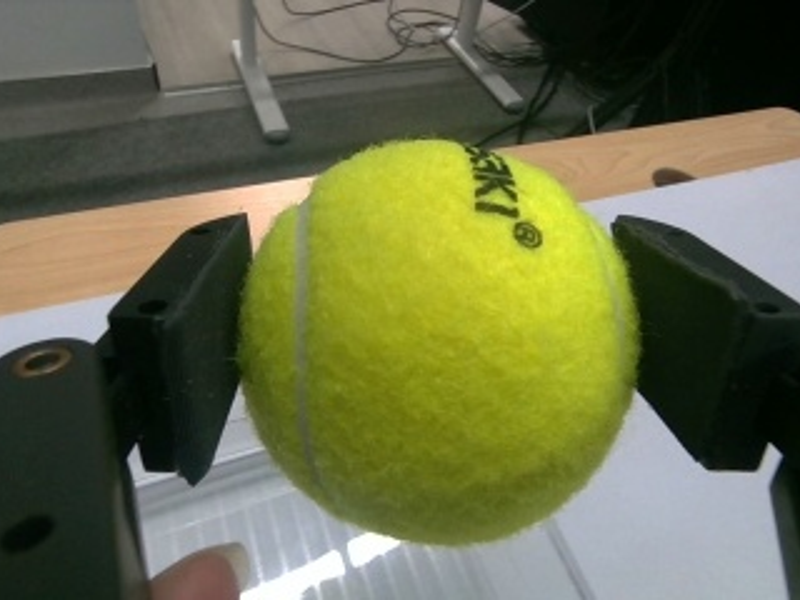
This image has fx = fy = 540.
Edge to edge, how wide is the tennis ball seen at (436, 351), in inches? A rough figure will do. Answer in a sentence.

The span of the tennis ball seen at (436, 351) from edge to edge is 3 in.

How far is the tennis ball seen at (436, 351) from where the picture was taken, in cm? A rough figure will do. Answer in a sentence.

The camera is separated from the tennis ball seen at (436, 351) by 8 cm.

